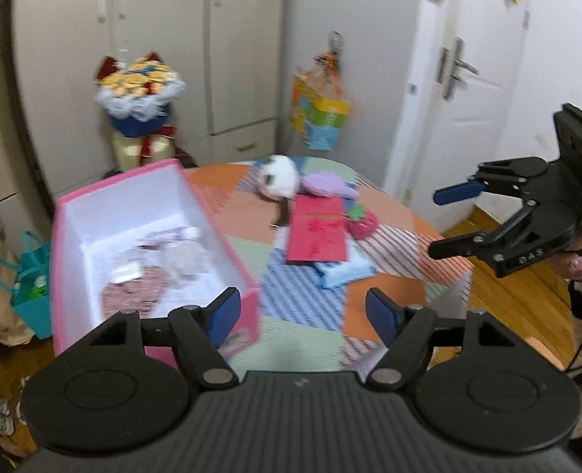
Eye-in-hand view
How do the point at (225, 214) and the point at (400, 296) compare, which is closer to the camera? Pretty sure it's the point at (400, 296).
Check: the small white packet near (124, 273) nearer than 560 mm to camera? Yes
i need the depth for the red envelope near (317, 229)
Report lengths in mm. 456 mm, roughly.
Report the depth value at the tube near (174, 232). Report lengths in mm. Somewhere near 389 mm.
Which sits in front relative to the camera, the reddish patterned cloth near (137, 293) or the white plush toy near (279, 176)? The reddish patterned cloth, it seems.
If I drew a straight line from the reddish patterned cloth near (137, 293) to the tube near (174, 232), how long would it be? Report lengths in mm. About 106 mm, straight-line.
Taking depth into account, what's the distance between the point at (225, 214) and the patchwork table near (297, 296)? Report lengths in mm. That's roughly 206 mm.
